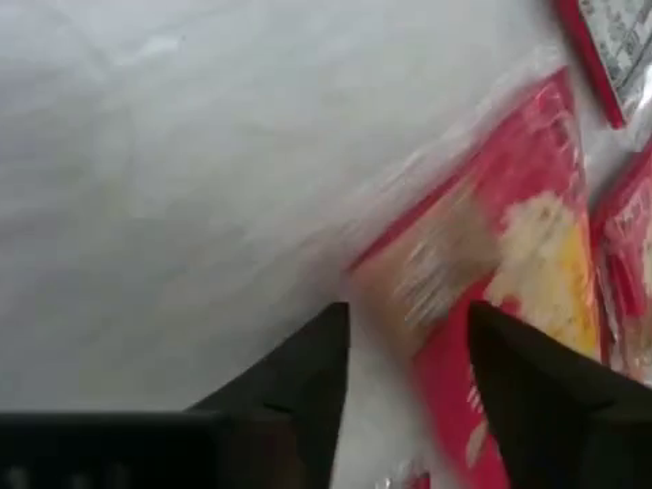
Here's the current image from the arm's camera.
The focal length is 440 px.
Query: Now find how far the surface at (107, 361) is from the surface at (136, 42). [centimetres] Tell me briefly.
Result: That's roughly 5.4 centimetres.
Query: The surface at (446, 381) from the surface at (165, 131), distance in centimetres? Tell me briefly.
Result: It comes to 8.8 centimetres.
Query: i need the depth for the surface at (165, 131)
[centimetres] Tell me briefly.
Result: I'd say 7.8 centimetres.
Query: How far is the surface at (109, 406) from me, looking through this camera in centimetres? Tell me briefly.
Result: Roughly 8.0 centimetres from the viewpoint.
